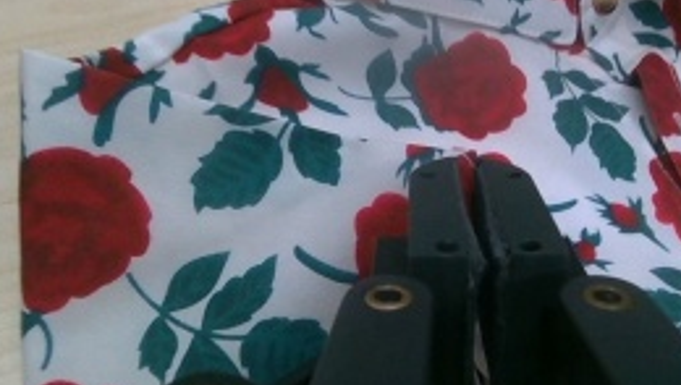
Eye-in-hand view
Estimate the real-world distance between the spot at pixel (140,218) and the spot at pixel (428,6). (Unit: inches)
around 3.9 inches
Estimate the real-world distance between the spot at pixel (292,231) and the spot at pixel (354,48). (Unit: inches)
around 2.5 inches
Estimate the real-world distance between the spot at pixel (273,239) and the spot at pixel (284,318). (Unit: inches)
around 0.7 inches
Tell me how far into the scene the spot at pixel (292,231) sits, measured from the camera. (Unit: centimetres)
around 13.1 centimetres
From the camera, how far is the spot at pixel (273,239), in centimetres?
around 12.9 centimetres
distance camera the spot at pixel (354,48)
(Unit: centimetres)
around 16.5 centimetres
